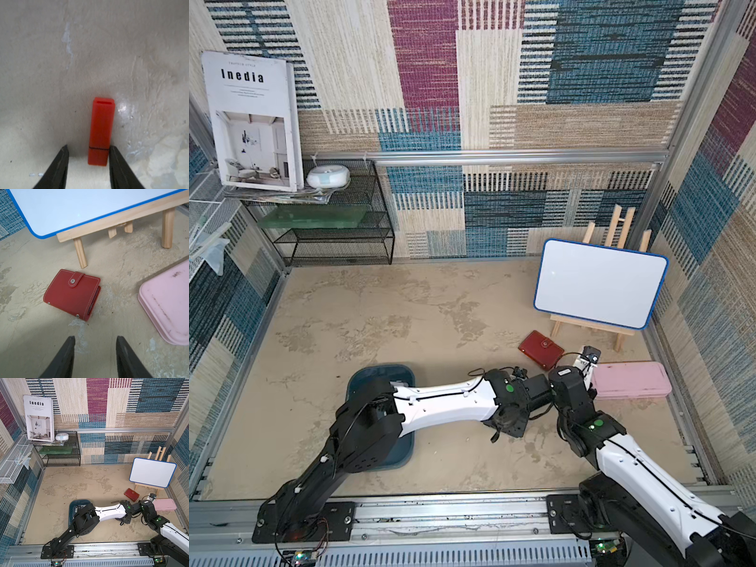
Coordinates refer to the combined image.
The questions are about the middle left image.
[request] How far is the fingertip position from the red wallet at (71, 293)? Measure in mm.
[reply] around 128 mm
